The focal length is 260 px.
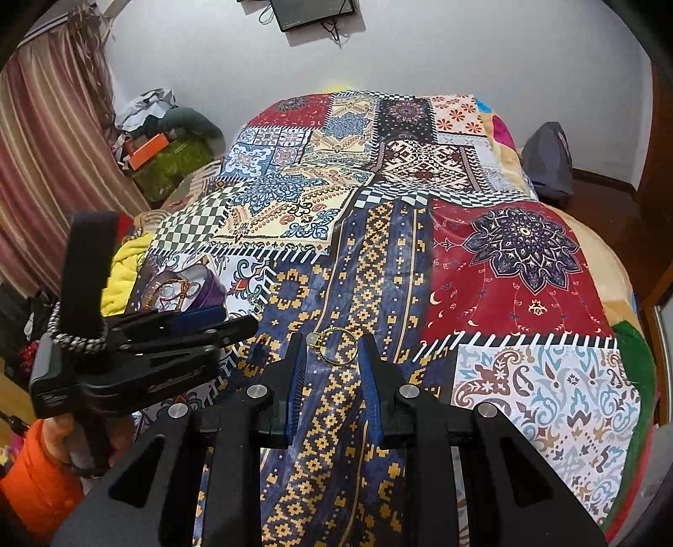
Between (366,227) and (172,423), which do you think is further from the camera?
(366,227)

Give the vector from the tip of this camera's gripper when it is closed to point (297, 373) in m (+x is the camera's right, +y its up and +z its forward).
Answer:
(-0.013, 0.001, -0.036)

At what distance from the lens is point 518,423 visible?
8.4 centimetres

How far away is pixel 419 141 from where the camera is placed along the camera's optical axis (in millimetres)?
496

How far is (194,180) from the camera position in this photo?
104.0cm

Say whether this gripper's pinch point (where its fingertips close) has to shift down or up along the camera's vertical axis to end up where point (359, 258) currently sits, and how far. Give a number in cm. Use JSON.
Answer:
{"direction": "up", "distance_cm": 5.5}

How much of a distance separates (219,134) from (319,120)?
4.226 ft

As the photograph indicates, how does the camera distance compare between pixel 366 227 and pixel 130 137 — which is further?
pixel 130 137

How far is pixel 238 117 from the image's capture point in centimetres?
139.2

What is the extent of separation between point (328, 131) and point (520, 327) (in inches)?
24.59

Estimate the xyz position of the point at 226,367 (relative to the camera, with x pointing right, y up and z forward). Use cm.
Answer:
(-8.9, -7.9, 20.7)

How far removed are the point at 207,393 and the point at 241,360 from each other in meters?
0.04

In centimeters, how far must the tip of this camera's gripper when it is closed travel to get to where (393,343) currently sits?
7.5

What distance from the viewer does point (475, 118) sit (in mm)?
481

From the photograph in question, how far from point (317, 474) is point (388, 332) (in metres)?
0.12

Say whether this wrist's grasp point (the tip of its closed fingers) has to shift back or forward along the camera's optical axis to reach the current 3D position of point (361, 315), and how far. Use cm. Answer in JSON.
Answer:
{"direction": "forward", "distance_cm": 8.3}

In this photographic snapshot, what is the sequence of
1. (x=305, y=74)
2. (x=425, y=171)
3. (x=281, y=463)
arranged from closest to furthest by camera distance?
1. (x=281, y=463)
2. (x=425, y=171)
3. (x=305, y=74)

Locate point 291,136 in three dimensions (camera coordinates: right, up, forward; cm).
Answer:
(-9.7, 37.1, 60.6)

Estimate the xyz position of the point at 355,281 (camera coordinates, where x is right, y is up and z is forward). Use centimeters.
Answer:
(2.4, -0.3, 22.8)

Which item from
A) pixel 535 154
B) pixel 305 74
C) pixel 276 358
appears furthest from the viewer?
pixel 305 74

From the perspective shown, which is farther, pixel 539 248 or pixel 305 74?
pixel 305 74

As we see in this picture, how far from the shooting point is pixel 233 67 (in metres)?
1.10

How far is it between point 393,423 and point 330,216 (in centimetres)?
22.6

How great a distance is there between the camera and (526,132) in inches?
37.83

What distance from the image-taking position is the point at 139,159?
115.8 centimetres

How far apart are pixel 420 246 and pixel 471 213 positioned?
0.07m

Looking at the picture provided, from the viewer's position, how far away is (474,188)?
0.36m
